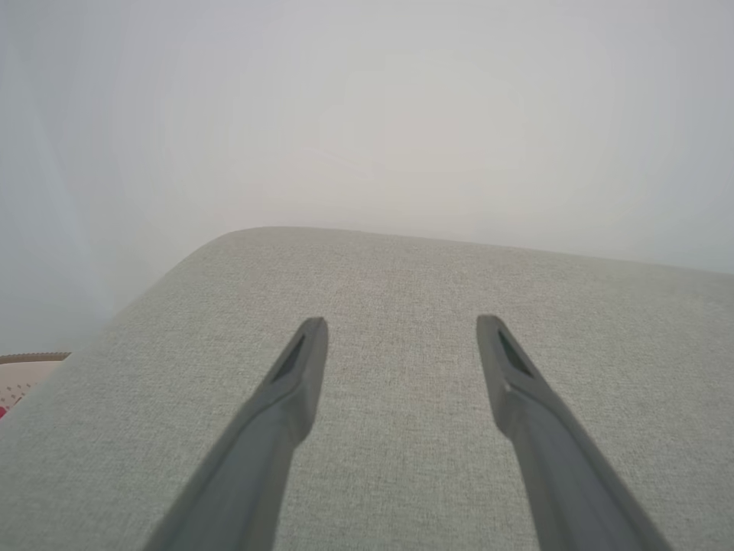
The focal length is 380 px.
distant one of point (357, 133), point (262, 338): Point (357, 133).
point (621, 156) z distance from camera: 554 mm.
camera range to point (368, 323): 331 mm.
